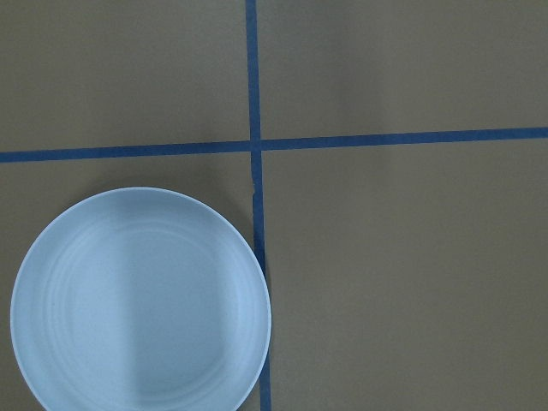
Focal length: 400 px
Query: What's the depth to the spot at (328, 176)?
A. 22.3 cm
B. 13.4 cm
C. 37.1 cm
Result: C.
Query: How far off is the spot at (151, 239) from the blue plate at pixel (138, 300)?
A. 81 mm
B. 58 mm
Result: B.
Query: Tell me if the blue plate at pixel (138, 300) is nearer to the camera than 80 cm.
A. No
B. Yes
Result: B.
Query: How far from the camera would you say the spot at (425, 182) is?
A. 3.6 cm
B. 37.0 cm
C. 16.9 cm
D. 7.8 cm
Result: B.
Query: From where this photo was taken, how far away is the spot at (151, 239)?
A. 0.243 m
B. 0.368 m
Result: B.
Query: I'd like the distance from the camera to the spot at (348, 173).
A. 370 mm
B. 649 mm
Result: A.
